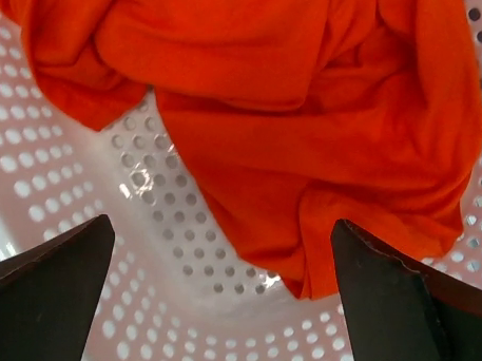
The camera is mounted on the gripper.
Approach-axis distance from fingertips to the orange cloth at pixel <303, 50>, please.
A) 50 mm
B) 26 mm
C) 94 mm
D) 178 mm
C
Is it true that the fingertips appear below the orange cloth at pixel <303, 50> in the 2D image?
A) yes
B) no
A
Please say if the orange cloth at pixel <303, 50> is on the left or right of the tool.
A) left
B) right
B
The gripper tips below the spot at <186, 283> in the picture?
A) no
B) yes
A
